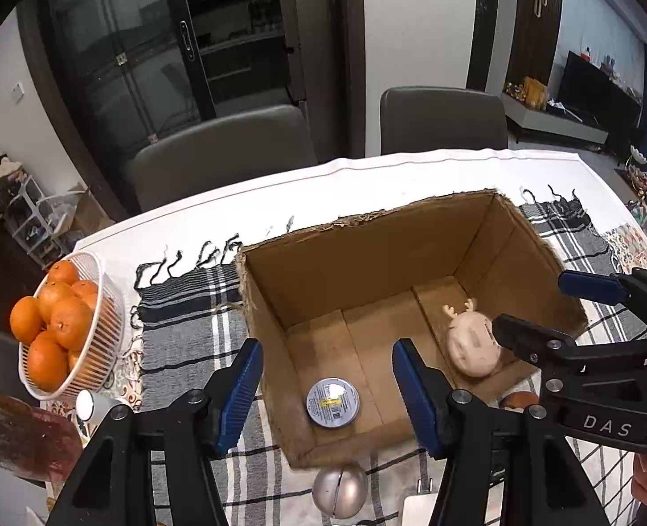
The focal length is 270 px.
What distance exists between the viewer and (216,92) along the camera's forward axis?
8.168ft

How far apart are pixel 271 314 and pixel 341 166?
345 millimetres

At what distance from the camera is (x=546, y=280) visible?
0.174 meters

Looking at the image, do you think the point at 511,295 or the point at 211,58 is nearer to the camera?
the point at 511,295

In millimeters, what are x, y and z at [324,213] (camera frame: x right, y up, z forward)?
(1, 76, 418)

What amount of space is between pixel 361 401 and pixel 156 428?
0.221 meters

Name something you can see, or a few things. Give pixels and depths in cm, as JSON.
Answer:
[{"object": "round tin", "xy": [333, 402], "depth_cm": 22.8}, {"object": "open cardboard box", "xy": [375, 248], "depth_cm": 22.8}, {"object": "silver ball", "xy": [340, 491], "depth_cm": 18.1}]

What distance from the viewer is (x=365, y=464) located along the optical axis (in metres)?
0.215

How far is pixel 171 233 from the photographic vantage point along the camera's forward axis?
1.397 ft

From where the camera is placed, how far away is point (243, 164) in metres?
0.482

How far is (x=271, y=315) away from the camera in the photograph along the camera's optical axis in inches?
9.07

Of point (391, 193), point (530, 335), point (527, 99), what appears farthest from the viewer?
point (527, 99)

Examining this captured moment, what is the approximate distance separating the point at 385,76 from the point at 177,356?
53.26 inches

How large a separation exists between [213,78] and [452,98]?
2.903m

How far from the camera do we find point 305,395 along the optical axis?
0.254m

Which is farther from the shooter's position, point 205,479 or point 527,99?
point 527,99

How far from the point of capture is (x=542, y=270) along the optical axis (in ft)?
0.581

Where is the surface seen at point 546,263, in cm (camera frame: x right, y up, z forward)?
(18.3, 0.2, 17.1)
